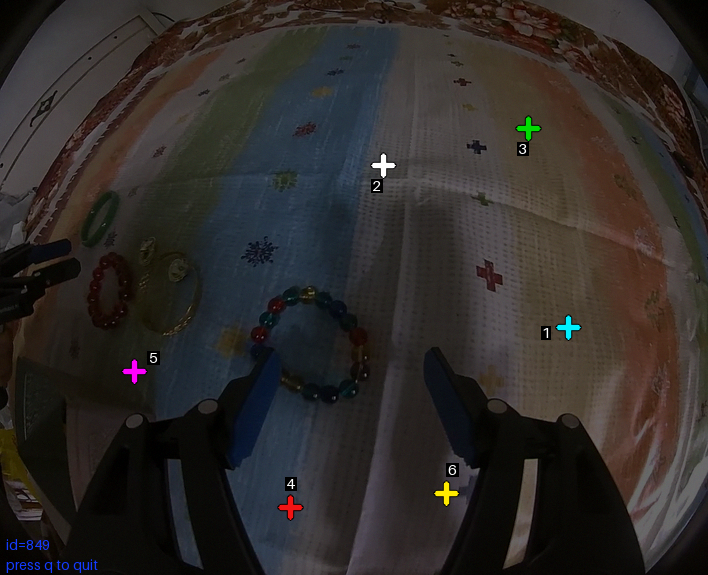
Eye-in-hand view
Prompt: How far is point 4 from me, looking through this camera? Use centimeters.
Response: It's roughly 10.2 cm from the lens.

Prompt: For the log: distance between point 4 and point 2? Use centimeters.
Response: Somewhere around 22.1 cm.

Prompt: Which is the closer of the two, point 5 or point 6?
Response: Point 6 is closer to the camera.

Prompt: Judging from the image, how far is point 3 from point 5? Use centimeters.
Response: I get 40.2 cm.

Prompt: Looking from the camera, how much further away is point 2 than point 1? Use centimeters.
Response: Point 2 is farther by 5.1 cm.

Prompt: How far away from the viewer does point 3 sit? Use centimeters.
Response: Looks like 19.3 cm.

